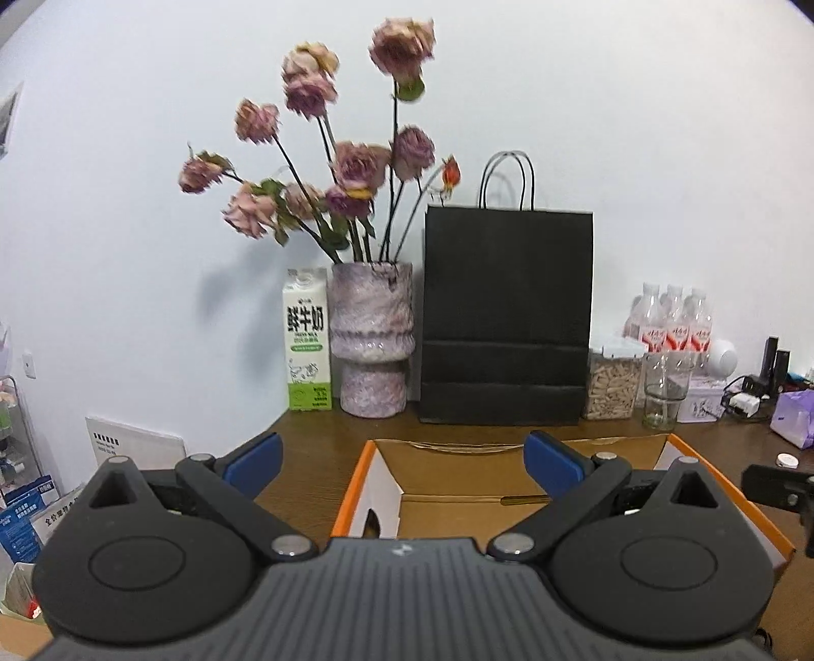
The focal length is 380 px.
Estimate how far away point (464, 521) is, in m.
0.336
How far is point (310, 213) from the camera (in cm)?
56.4
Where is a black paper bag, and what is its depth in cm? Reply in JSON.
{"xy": [507, 278], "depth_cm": 53.4}
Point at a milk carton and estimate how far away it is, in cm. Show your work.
Pixel: (306, 285)
Opposite edges: (304, 268), (309, 409)
Apparent span = √((309 - 304)² + (409 - 268)²) = 141 px
Real span ≈ 23.4 cm
Depth = focal length · real span / apparent span = 380 · 23.4 / 141 = 63.1 cm
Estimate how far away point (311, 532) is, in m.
0.319
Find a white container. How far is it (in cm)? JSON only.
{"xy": [702, 404], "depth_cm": 50.0}
